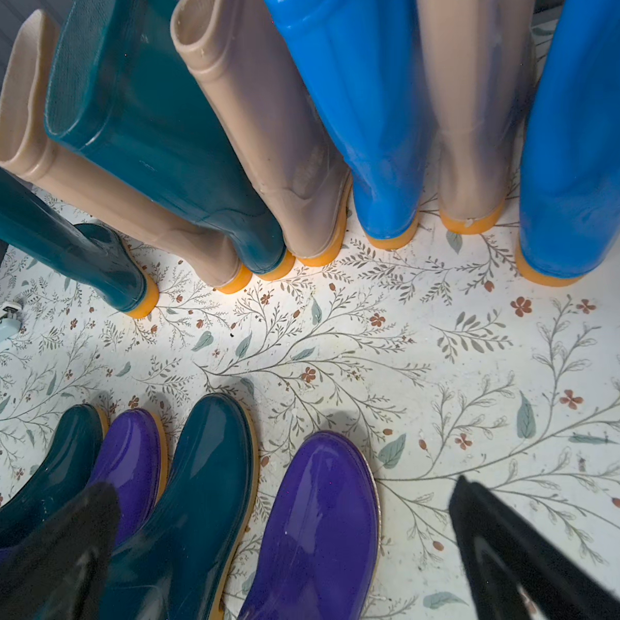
Suppose the robot wants the beige boot at 28,153 to leave its view as fast as possible. Should it rotate the camera left or right?
a. left b. right
b
Measured horizontally, which side edge of the photo is a shorter distance from the beige boot at 28,153: left or right?
a. left b. right
a
